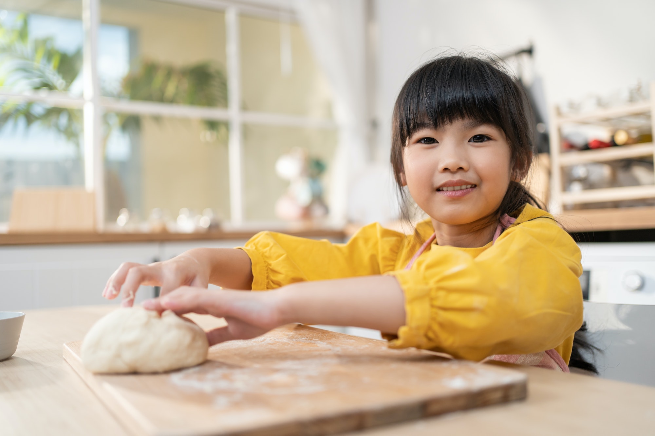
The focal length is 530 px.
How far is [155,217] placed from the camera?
2.54 meters

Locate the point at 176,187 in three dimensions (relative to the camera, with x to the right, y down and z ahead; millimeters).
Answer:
(-816, -164, 2873)

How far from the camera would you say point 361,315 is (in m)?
0.54

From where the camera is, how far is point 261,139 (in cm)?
315

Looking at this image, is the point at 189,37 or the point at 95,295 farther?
the point at 189,37

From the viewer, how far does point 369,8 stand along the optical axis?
344 centimetres

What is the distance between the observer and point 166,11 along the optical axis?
2838 millimetres

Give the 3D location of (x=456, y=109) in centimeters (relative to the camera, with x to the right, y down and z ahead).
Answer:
(19, -16, 78)

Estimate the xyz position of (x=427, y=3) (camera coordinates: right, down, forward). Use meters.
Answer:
(0.56, -1.20, 2.97)

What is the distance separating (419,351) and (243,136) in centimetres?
263

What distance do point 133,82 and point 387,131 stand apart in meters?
1.48

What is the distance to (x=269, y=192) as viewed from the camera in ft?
10.5

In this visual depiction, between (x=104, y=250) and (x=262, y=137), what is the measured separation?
1.25 meters

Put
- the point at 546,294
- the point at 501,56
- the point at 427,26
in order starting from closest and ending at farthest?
the point at 546,294
the point at 501,56
the point at 427,26

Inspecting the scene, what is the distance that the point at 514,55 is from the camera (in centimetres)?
239

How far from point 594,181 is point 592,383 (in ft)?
5.36

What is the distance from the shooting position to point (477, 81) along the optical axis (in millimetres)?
787

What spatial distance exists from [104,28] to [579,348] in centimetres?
266

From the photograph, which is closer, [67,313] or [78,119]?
[67,313]

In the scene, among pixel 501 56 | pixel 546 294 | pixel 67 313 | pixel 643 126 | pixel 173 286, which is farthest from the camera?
pixel 501 56

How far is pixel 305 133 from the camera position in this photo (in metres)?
3.31

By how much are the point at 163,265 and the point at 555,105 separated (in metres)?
1.77

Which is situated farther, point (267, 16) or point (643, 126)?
point (267, 16)
